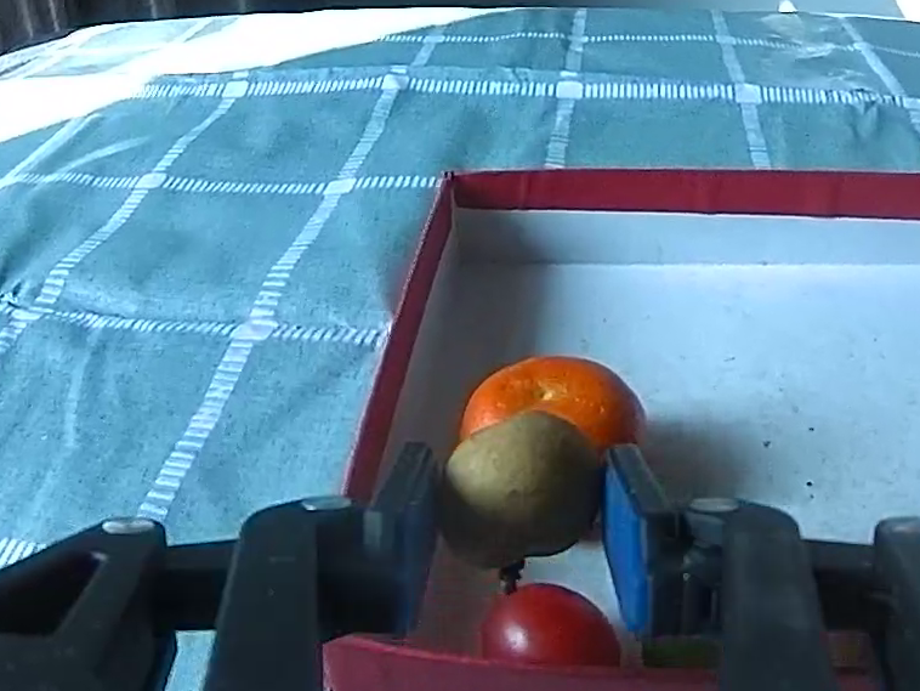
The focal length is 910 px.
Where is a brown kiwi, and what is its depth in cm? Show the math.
Position in the image: (523, 481)
Edge pixels: (501, 421), (535, 554)
Size in the image = √((535 − 501)² + (554 − 421)²) = 137 px
Physical size ≈ 2.2 cm
Depth = focal length × physical size ÷ size in the image = 910 × 2.2 ÷ 137 = 14.6 cm
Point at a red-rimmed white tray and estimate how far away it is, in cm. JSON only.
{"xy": [847, 349], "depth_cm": 26.6}
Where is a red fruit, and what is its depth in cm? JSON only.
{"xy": [544, 623], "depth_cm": 16.0}
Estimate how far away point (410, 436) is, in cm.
22.9
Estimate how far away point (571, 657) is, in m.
0.155
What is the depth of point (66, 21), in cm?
84.3
